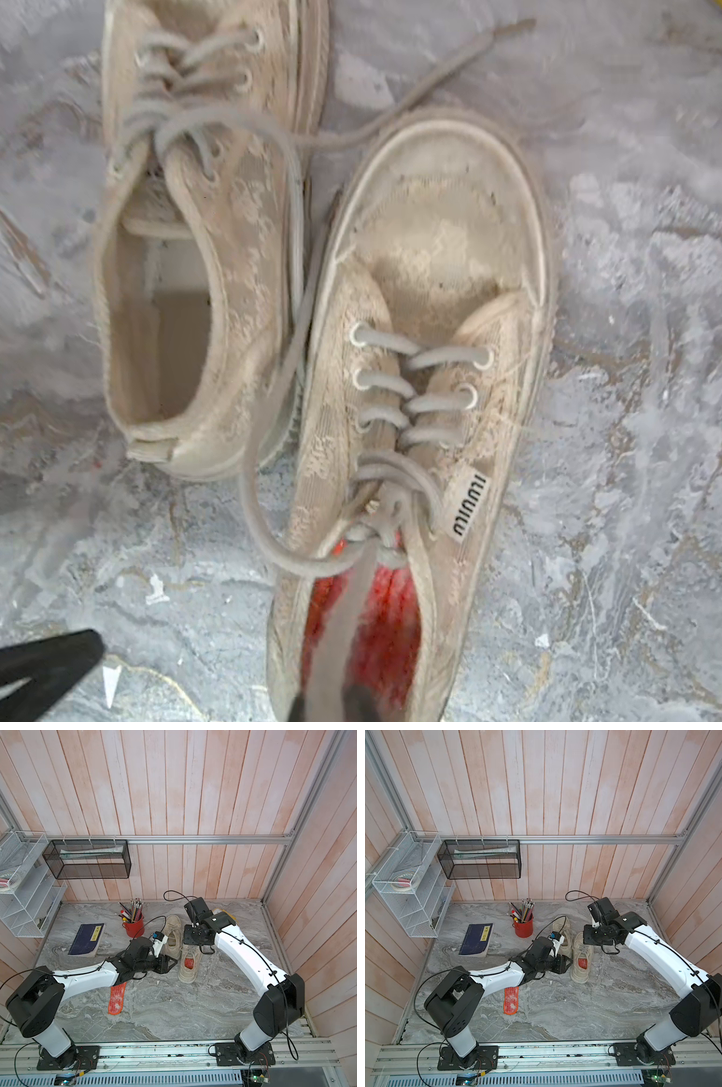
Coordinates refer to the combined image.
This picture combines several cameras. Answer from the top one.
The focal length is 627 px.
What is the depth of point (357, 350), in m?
0.238
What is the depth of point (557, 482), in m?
0.276
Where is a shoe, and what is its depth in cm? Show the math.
Pixel: (405, 398)
Endpoints: (301, 422), (507, 482)
Apparent size = sqrt((507 - 301)**2 + (482 - 422)**2) = 215 px
Real size ~ 8.0 cm
Depth = focal length * real size / apparent size = 627 * 8.0 / 215 = 23.3 cm
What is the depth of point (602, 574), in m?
0.272
